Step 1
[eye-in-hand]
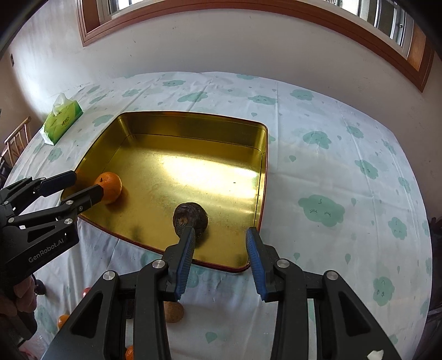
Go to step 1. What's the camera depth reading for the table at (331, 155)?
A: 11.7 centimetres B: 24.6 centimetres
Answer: B
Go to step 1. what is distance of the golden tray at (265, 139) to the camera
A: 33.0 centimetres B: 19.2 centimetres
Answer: B
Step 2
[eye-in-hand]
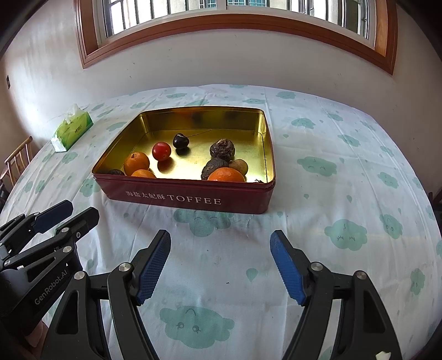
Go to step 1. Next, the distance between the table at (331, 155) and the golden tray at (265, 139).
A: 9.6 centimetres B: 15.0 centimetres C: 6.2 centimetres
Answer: B
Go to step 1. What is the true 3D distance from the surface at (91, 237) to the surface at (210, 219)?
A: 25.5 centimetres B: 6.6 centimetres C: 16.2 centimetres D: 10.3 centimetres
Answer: C
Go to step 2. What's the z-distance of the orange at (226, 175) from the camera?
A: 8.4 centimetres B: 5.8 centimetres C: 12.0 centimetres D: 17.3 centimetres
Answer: D
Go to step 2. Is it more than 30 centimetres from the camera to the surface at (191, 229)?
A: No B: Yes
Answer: A
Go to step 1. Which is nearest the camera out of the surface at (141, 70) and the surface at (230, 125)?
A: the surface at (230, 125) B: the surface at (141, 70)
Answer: A
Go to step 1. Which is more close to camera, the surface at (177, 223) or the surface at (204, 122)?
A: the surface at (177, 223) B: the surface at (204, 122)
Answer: A
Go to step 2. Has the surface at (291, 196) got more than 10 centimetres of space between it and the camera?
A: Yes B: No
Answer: A
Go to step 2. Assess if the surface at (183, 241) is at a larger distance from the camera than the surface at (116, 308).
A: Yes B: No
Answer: A
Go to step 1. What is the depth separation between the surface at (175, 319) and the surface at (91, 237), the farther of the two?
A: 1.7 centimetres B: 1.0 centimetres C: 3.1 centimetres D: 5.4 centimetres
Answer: D
